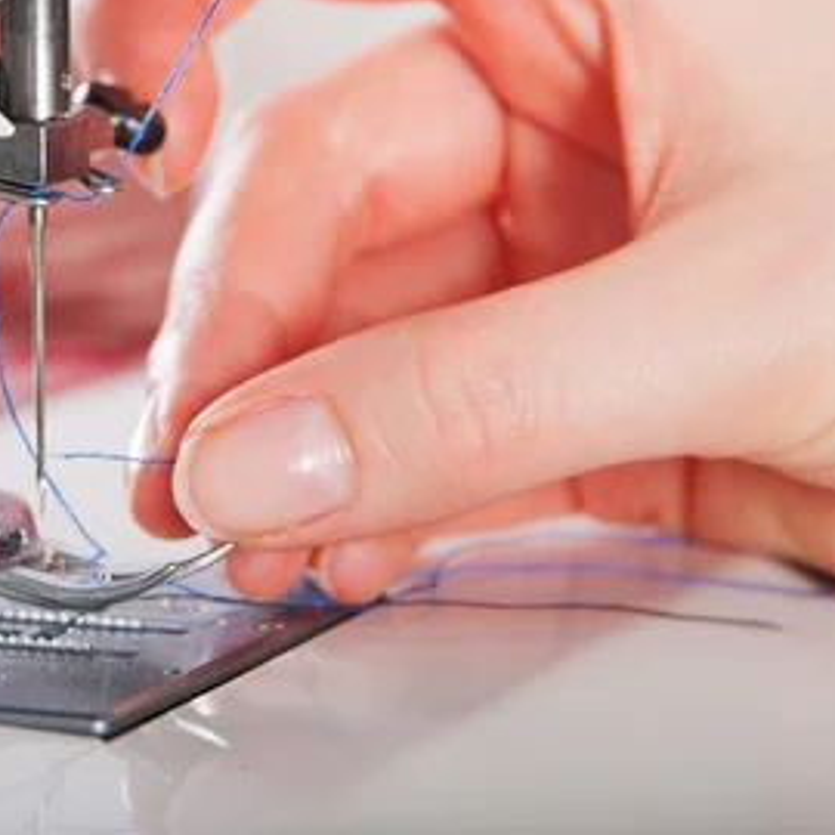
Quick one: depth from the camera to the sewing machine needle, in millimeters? 351
